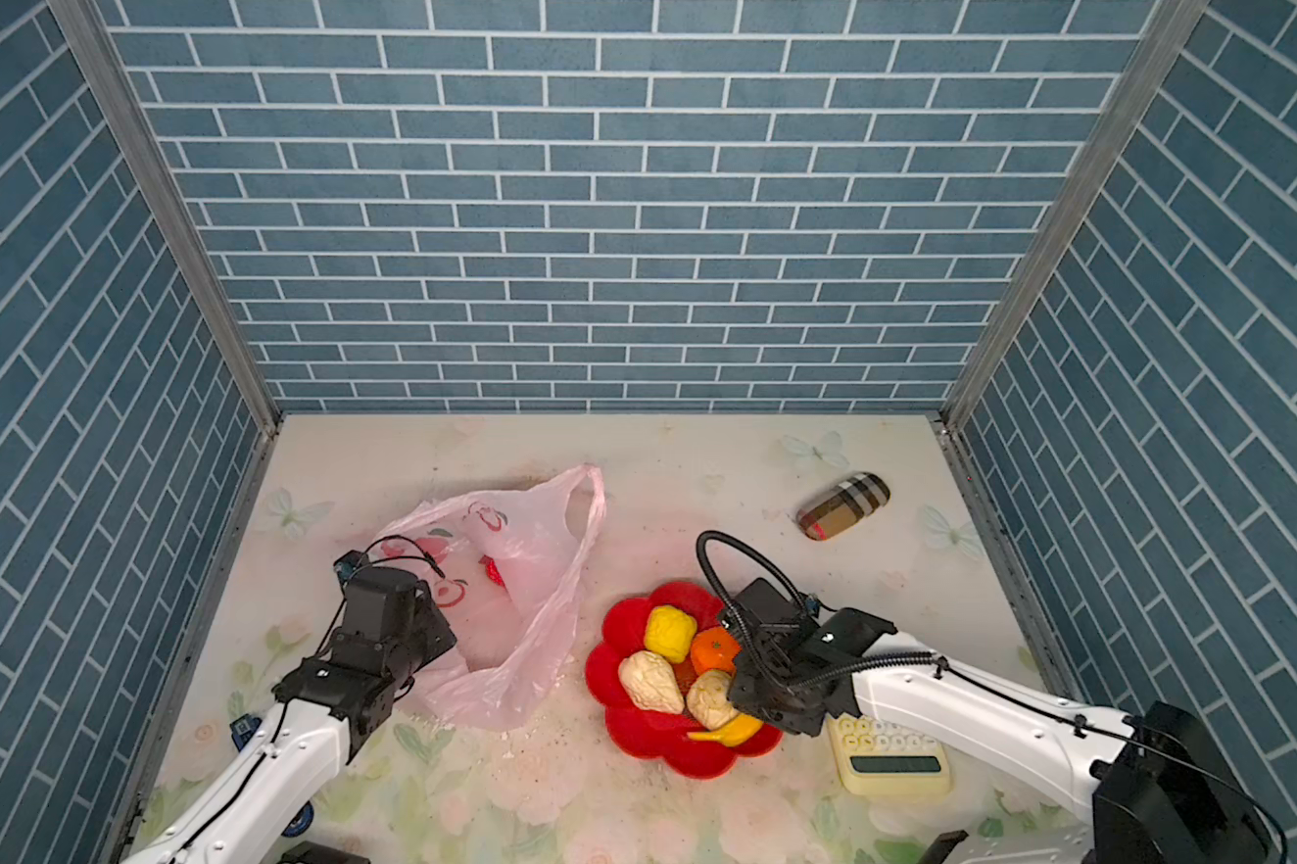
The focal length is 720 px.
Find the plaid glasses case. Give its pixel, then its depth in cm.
(860, 494), 108.8 cm
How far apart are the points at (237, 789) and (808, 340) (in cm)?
99.2
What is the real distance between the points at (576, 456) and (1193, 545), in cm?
79.7
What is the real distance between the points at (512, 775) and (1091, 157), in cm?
104.9
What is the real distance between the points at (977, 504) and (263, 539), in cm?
112.6
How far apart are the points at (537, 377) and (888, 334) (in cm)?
56.9
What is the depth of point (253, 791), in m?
0.497
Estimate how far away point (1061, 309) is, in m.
1.010
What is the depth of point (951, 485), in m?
1.159
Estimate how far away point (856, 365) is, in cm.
119.8
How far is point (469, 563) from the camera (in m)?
1.033
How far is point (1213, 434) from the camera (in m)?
0.763
